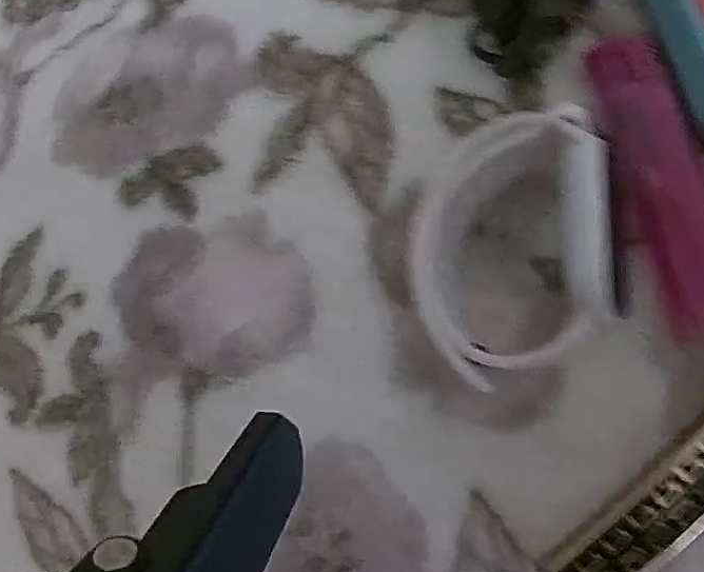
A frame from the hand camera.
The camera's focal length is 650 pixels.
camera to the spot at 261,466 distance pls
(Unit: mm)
about 99mm

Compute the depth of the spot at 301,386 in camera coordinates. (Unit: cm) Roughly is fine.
about 16cm

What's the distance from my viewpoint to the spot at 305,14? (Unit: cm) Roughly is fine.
about 19cm

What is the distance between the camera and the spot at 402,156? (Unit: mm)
about 169mm

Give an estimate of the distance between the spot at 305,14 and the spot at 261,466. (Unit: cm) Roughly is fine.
about 14cm

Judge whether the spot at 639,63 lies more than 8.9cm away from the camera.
yes

